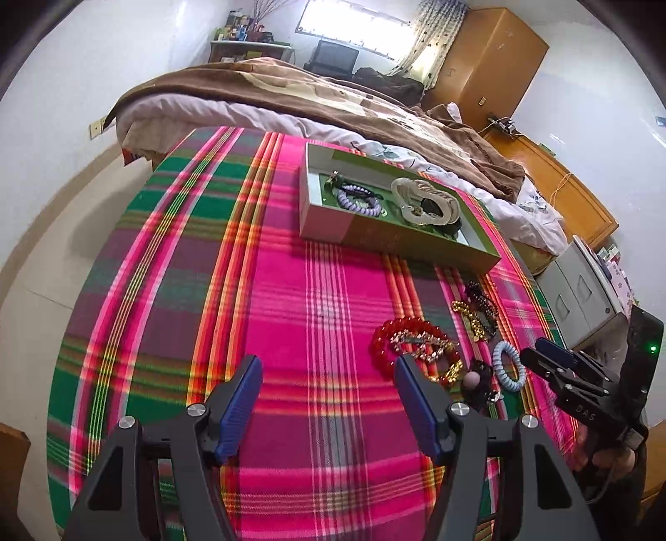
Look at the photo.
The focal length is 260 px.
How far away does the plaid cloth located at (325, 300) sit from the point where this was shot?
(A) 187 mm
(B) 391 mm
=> A
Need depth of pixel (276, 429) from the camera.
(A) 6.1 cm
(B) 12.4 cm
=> B
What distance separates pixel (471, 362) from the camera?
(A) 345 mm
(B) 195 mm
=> B
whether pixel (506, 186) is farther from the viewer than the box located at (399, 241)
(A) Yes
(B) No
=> A
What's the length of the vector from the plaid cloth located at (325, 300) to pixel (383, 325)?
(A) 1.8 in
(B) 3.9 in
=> A
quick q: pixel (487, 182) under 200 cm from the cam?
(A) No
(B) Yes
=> B
